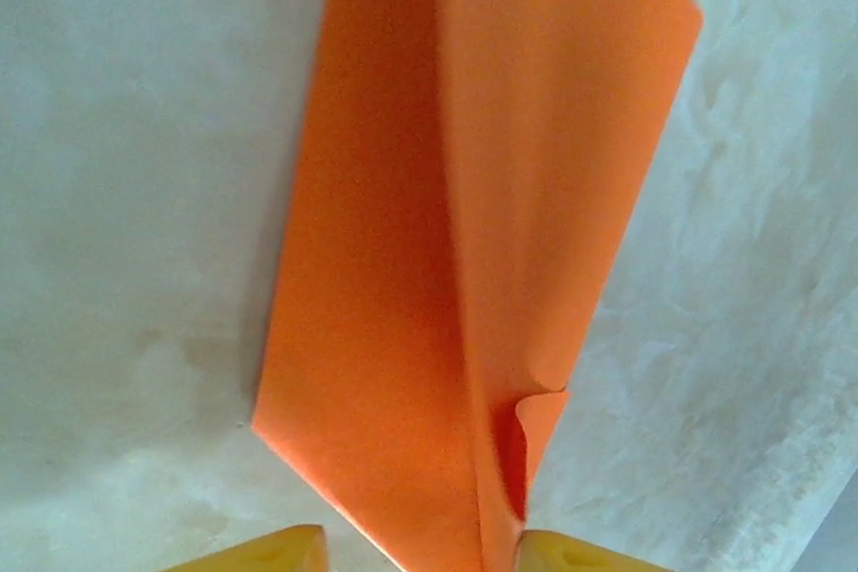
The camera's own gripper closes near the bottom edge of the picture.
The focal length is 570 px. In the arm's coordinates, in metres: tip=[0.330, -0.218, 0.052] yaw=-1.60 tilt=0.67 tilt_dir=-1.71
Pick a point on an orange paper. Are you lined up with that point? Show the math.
Orange paper: at (481, 133)
Going straight down, the gripper lands at: (313, 440)
Gap right in the image ≈ 0.040 m
Gap up in the image ≈ 0.058 m
Image right, in the arm's axes = (cos(yaw), sin(yaw)) = (cos(-1.60), sin(-1.60)) = (-0.029, -1.000)
Image up, in the arm's axes = (-sin(yaw), cos(yaw)) = (1.000, -0.029)
Move = gap right × image right + gap up × image up = 0.040 × (-0.029, -1.000) + 0.058 × (1.000, -0.029) = (0.057, -0.042) m
Target = tip + move = (0.330, -0.218) + (0.057, -0.042) = (0.387, -0.260) m
Length of the move = √(0.057² + (-0.042)²) = 0.071 m
Lined up (within 0.02 m)? 0.071 ≥ 0.02, so no
